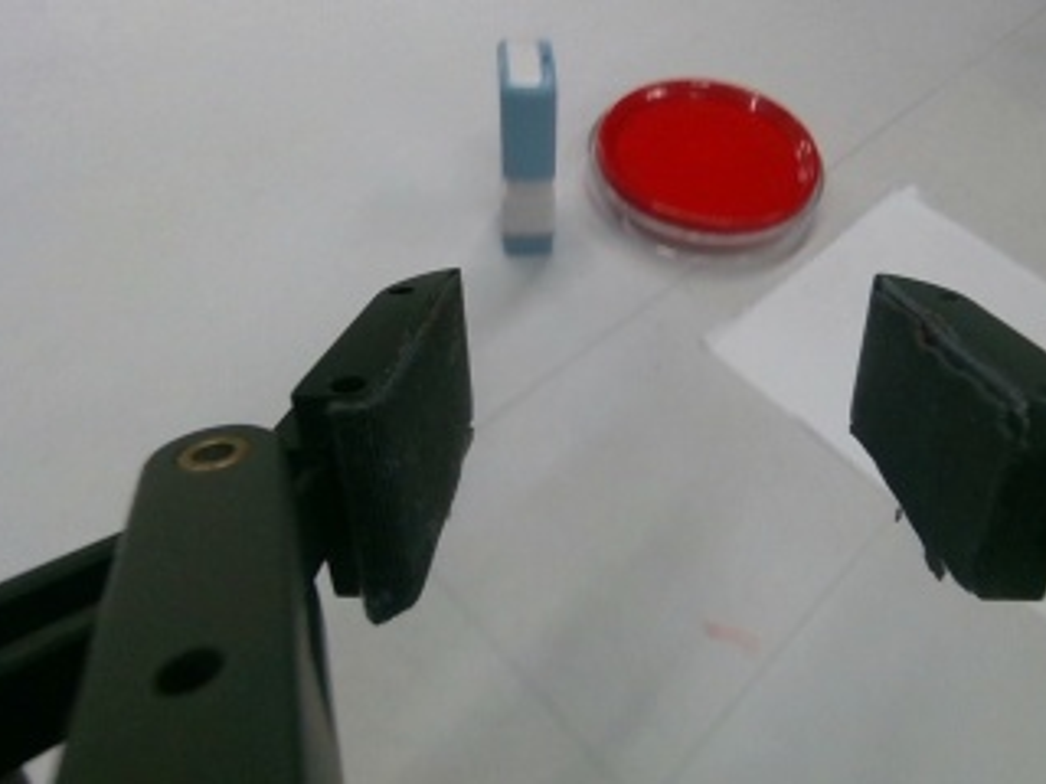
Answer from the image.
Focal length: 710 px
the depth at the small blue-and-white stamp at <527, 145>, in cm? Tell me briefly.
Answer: Depth: 19.0cm.
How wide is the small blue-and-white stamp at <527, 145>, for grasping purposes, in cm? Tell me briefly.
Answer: Close to 1.4cm.
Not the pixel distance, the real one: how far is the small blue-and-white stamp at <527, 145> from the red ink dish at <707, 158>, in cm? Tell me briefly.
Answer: ~7.3cm
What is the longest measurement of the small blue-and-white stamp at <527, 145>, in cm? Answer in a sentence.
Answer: It comes to about 6.0cm.
